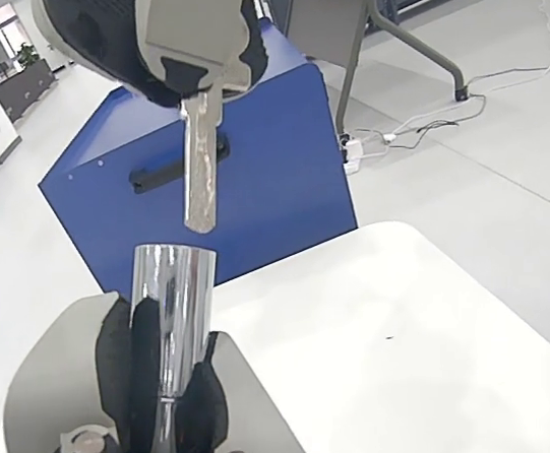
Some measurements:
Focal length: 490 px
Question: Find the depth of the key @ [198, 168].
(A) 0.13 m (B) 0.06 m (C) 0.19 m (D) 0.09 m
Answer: (A) 0.13 m

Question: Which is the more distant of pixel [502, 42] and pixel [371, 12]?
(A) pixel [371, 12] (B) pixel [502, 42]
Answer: (B) pixel [502, 42]

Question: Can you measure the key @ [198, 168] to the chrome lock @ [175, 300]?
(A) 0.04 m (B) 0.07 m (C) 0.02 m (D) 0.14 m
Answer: (A) 0.04 m

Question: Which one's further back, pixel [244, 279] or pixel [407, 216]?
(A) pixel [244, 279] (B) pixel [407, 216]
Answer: (B) pixel [407, 216]

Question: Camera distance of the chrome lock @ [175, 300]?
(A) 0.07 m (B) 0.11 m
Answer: (B) 0.11 m

